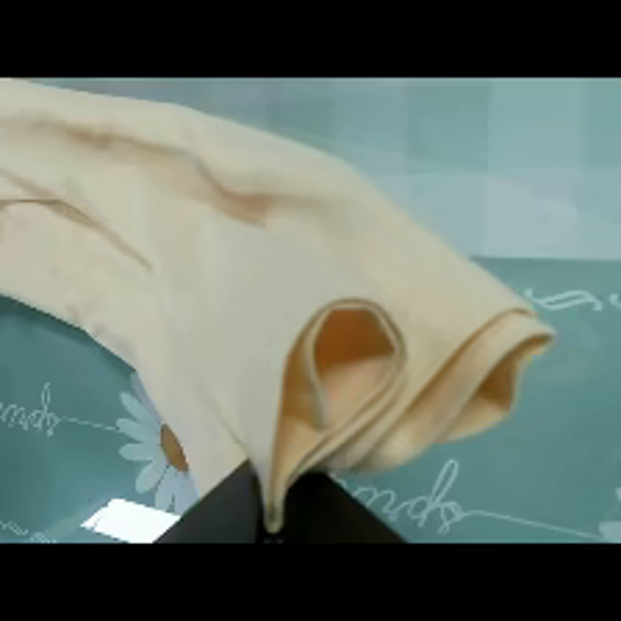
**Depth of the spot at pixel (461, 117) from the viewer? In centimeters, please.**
30.0 centimeters

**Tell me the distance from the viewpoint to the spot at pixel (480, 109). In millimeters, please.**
295 millimeters

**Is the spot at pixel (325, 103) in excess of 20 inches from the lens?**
Nope

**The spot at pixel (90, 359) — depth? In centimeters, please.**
46.6 centimeters

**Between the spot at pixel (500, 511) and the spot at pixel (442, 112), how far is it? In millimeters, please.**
204 millimeters

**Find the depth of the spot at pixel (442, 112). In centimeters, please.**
30.4 centimeters

